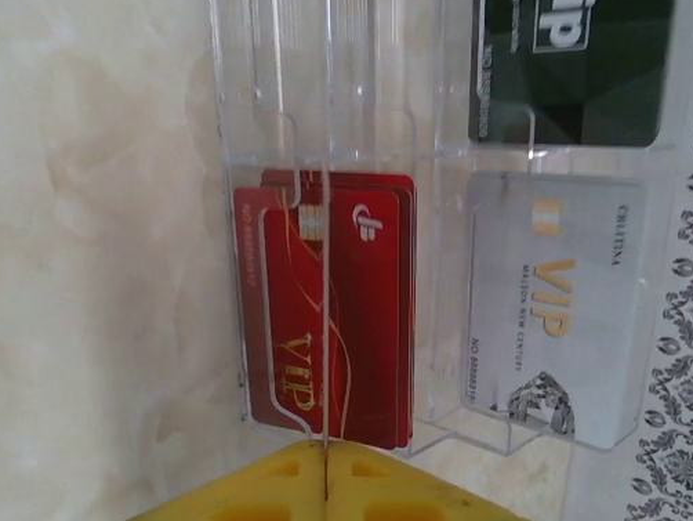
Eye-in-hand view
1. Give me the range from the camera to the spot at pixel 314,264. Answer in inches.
6.7 in
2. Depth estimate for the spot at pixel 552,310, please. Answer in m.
0.177 m
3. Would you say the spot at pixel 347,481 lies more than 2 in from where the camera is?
yes
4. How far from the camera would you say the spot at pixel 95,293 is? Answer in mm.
153 mm
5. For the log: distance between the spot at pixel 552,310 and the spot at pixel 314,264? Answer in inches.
3.1 in
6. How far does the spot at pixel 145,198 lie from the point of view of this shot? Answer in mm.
158 mm
